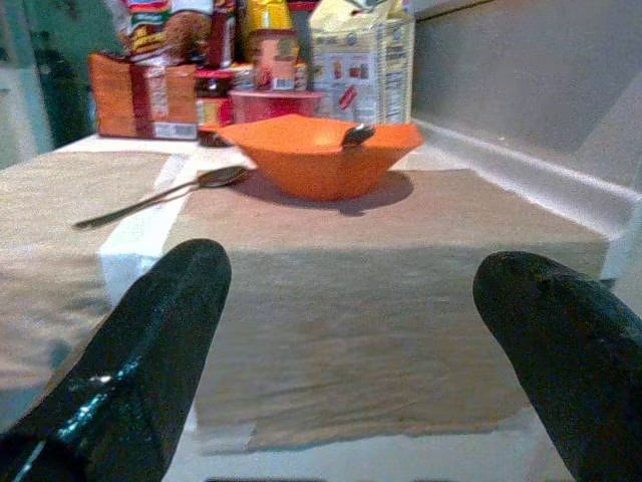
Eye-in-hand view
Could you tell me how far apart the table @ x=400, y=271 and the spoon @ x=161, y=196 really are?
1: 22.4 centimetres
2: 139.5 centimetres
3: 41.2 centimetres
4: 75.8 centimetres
1

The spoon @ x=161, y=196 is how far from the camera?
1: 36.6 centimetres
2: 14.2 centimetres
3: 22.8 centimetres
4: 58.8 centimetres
1

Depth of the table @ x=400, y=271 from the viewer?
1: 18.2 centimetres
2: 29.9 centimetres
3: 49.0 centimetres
2

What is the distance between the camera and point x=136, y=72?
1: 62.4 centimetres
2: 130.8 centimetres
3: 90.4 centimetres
1

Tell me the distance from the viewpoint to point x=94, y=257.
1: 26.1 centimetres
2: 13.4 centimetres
1

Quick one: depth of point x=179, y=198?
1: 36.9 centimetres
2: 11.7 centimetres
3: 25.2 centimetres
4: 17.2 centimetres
1

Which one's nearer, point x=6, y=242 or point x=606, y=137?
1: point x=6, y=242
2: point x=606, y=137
1

